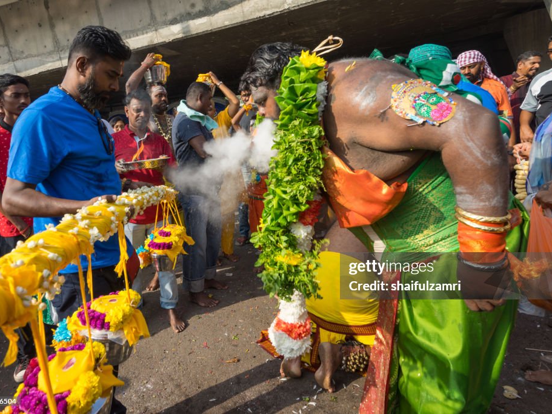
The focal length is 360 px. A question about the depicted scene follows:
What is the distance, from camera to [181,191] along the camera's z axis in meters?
4.10

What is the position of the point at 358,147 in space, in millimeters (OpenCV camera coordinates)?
(399, -287, 1731)

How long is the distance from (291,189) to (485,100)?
2177 mm

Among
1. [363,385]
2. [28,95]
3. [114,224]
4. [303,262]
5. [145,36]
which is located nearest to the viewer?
[114,224]

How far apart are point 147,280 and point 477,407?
13.7ft

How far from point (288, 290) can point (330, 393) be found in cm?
111

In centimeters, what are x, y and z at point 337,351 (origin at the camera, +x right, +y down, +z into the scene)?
(44, 105, 260)

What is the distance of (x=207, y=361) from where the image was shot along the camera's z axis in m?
3.15

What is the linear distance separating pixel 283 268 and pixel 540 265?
1.51 metres

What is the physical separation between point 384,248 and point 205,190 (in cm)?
260

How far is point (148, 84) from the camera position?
4.88 m

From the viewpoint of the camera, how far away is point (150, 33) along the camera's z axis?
806 cm

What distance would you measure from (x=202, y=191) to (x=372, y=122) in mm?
2826

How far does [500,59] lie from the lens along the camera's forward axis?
394 inches

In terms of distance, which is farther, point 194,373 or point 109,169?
point 194,373

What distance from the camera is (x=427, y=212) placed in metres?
1.80

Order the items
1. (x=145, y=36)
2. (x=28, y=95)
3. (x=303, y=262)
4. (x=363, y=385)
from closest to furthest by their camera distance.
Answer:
(x=303, y=262) < (x=363, y=385) < (x=28, y=95) < (x=145, y=36)

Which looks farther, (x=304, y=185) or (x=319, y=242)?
(x=319, y=242)

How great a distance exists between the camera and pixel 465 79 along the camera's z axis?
2184 mm

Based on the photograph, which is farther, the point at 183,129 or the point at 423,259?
the point at 183,129

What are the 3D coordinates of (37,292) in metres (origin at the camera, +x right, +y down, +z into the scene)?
(-0.69, 0.25, 1.05)

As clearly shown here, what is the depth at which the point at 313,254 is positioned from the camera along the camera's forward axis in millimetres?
2031

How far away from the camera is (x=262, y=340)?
3150mm
